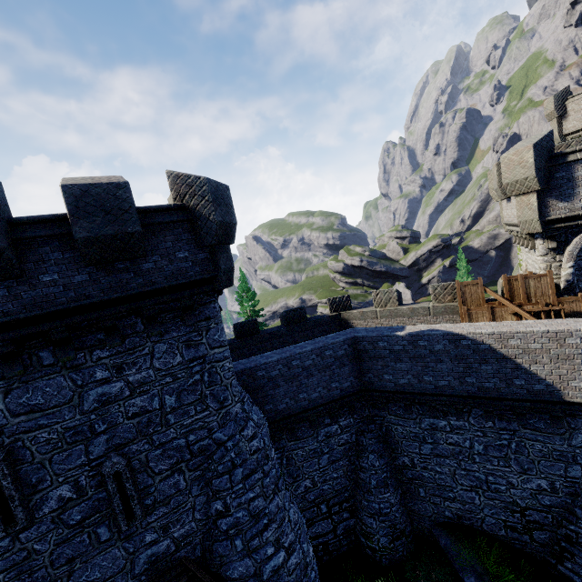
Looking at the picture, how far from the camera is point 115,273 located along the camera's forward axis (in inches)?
288

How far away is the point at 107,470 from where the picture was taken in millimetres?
7609

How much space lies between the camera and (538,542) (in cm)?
1163

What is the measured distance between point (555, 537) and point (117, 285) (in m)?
17.9

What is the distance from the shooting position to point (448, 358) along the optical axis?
11.3m

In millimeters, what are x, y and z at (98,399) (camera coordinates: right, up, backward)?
(-5009, -2830, -7578)

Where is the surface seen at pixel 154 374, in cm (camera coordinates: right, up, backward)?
(-388, -236, -824)

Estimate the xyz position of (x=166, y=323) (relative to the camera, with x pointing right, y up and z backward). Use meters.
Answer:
(-3.58, -0.93, -8.40)

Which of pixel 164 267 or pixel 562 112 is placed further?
pixel 562 112

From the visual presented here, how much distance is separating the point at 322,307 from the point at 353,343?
2154 inches

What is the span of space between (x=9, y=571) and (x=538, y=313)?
18923 mm

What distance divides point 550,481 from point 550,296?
23.7 feet

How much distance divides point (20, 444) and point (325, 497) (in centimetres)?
1218

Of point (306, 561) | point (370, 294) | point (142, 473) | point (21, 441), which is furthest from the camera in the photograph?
point (370, 294)

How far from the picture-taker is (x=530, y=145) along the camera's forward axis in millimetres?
11641

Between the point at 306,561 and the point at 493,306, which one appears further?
the point at 493,306

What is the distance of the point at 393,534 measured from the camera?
13086 mm

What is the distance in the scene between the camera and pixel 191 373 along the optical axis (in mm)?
8766

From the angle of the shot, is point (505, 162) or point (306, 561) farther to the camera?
point (505, 162)

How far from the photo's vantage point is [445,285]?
1468 centimetres

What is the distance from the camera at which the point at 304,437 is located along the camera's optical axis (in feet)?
43.2

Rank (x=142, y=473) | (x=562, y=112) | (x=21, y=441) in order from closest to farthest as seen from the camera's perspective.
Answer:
(x=21, y=441) < (x=142, y=473) < (x=562, y=112)

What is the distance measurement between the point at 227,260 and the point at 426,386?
943 centimetres
